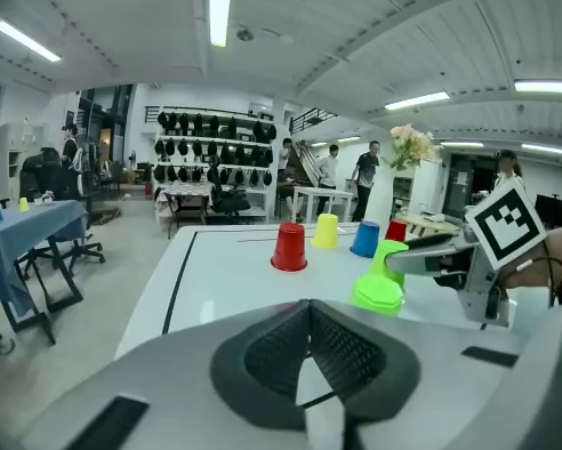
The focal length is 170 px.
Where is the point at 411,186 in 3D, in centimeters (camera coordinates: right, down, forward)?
(347.8, -101.5, 375.7)

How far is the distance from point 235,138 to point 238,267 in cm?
305.0

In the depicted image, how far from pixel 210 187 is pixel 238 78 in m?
2.39

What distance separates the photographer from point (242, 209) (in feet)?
8.88

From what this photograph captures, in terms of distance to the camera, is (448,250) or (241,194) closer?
(448,250)

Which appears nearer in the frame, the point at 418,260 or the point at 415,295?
the point at 418,260

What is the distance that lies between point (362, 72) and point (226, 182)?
2.94m

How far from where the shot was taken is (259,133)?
2.79m

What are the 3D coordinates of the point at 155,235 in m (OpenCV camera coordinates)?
(-1.801, 0.168, 2.260)

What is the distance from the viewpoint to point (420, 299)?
0.22 metres

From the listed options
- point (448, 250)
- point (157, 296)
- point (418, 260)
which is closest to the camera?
point (448, 250)

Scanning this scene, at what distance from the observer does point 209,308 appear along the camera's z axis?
21.0cm

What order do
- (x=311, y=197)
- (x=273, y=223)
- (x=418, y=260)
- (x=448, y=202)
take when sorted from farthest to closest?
(x=448, y=202) > (x=273, y=223) > (x=311, y=197) > (x=418, y=260)

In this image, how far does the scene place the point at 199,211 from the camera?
8.512 feet

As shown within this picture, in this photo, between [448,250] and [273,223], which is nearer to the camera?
[448,250]

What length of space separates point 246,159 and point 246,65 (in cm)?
177.8

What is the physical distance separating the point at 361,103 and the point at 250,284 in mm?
4584

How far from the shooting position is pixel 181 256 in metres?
0.33

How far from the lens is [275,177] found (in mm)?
3477

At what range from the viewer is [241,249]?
0.38 m

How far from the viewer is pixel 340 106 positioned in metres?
3.44

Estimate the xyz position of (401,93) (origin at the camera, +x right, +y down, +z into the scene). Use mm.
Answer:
(2250, -2568, 2299)

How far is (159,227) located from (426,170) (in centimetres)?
639.7
